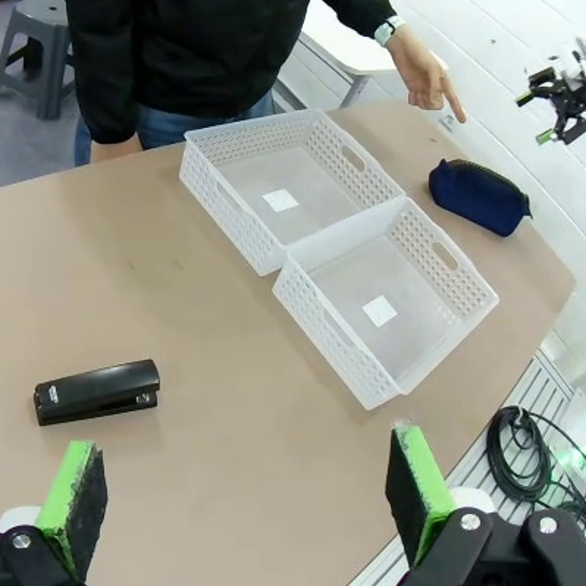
Query: Camera-to-black stapler at column 128, row 386 range? A rough figure will do.
Result: 47 centimeters
Query: I'd like the distance from the camera to the dark navy pouch at column 467, row 188. A rough figure will do.
Result: 90 centimeters
Query: The black stapler at column 128, row 386 — real length? A rough figure will do.
Result: 11 centimeters
